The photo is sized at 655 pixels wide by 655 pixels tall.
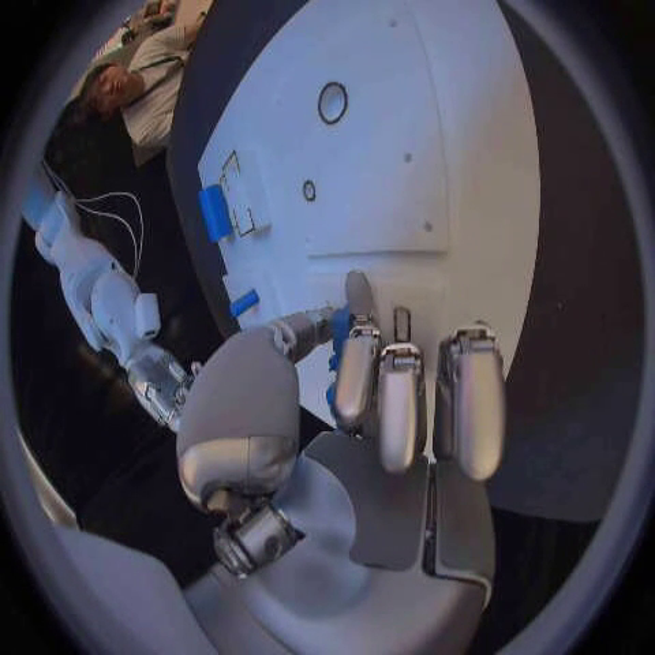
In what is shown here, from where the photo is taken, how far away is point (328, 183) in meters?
0.11

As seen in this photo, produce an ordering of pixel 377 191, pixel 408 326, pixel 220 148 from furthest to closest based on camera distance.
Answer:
pixel 220 148
pixel 408 326
pixel 377 191

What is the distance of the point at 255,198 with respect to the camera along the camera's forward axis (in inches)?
6.37

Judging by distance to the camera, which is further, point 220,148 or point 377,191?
point 220,148

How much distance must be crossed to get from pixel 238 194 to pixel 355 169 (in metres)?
0.14

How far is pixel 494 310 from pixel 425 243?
0.06 meters

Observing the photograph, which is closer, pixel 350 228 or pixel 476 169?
pixel 476 169

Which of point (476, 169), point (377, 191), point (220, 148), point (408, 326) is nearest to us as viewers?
point (476, 169)

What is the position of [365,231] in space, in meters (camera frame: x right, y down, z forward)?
(0.022, -0.050, 0.114)

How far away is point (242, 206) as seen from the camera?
0.559 feet

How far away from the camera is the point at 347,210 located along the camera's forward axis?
0.12 m

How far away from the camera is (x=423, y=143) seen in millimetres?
69

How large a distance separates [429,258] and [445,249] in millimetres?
13

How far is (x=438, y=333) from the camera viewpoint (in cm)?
11.4

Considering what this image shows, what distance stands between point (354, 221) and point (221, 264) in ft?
1.05

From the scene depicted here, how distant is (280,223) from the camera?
6.62 inches

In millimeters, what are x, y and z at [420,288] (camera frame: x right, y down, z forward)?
(58, -20, 111)

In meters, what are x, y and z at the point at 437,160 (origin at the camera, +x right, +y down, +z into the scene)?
(0.053, -0.067, 0.070)

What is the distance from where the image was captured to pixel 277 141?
0.401ft

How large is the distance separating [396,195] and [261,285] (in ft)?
0.63

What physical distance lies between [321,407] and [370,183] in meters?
0.27

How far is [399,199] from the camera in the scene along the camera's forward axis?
0.299 feet
